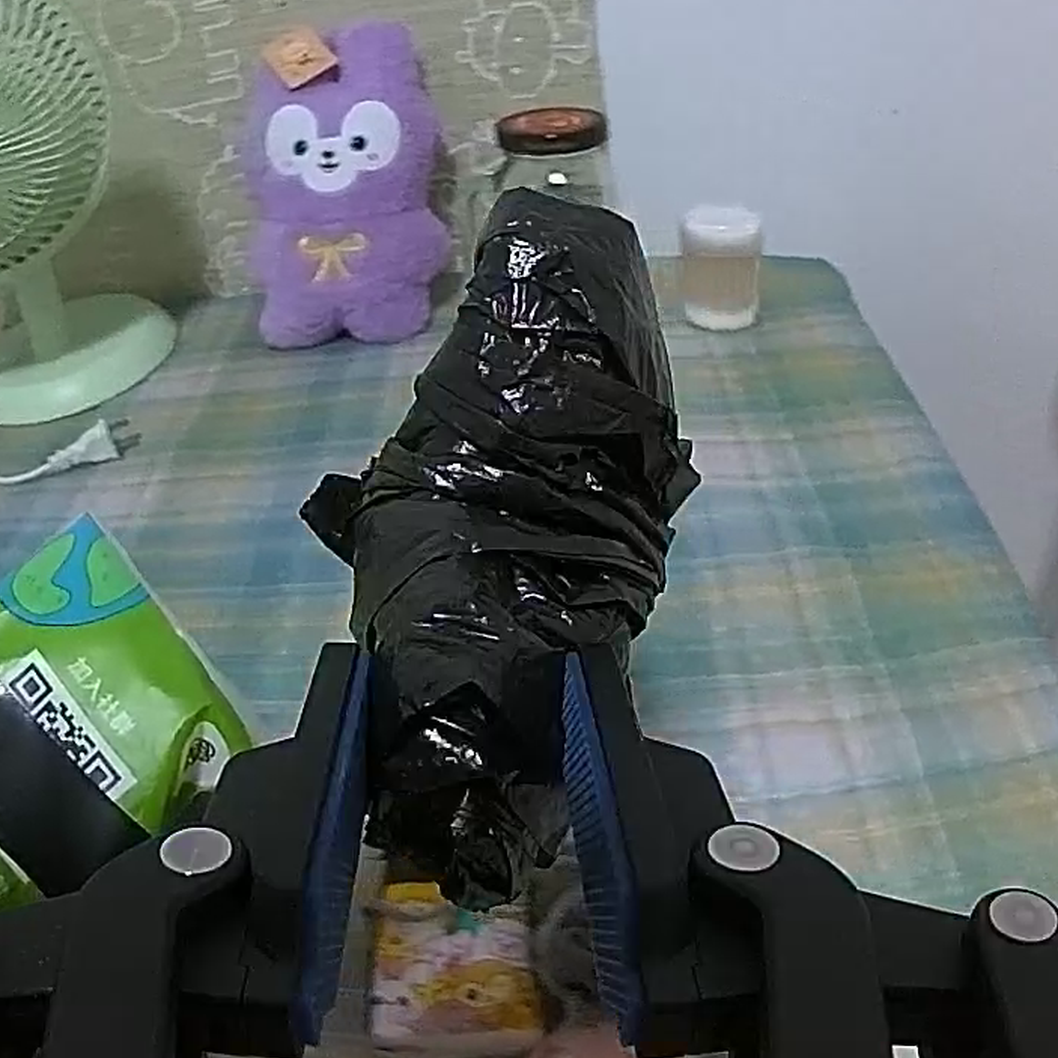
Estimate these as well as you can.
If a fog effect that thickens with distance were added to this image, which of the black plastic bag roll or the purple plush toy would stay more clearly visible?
The black plastic bag roll.

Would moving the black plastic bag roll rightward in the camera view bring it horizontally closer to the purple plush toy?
No.

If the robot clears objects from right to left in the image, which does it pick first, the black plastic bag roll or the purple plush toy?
The black plastic bag roll.

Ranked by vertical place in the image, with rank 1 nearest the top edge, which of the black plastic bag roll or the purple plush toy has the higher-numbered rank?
The black plastic bag roll.

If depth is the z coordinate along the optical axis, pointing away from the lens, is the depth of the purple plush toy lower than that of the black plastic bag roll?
No.

